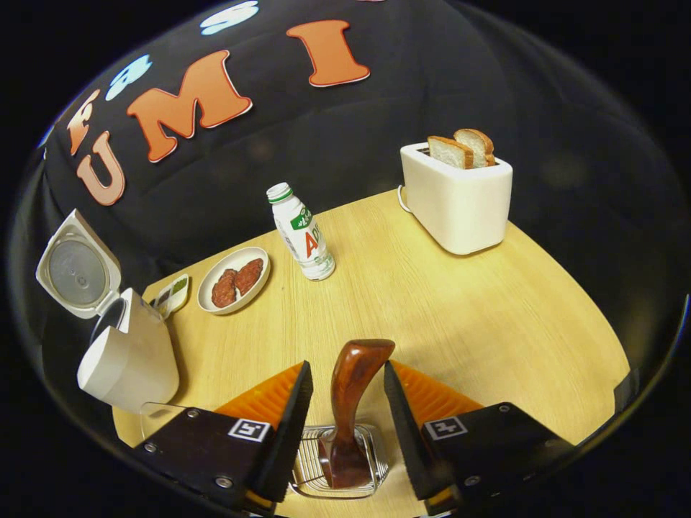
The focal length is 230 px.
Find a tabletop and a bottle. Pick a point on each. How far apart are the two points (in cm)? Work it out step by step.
Tabletop: pixel (458, 309), depth: about 28.2 cm
Bottle: pixel (302, 232), depth: about 34.5 cm
Gap across the image: about 25.2 cm
Depth gap = 34.5 - 28.2 = 6.3 cm
Total distance = sqrt(gap across the image^2 + depth gap^2) = sqrt(25.2^2 + 6.3^2) = 26.0 cm
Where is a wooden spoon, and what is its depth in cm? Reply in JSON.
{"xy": [349, 403], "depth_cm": 11.9}
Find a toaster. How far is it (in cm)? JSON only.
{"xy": [458, 198], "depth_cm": 27.2}
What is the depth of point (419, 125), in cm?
55.0
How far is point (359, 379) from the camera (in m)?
0.12
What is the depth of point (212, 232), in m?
0.69
